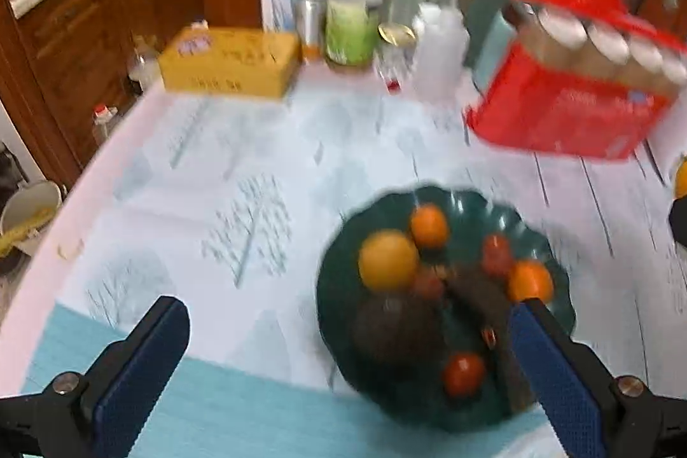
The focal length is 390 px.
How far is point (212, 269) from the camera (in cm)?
34.0
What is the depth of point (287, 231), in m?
0.37
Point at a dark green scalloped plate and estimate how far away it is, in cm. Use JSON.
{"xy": [415, 399], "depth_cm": 27.4}
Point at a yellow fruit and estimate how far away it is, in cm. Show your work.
Pixel: (387, 261)
Endpoints: (358, 261), (419, 261)
Size in pixels = 419 − 358 = 61 px
Real size ≈ 5.0 cm
Depth = focal length × real size / size in pixels = 390 × 5.0 / 61 = 32.0 cm
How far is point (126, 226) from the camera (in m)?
0.36
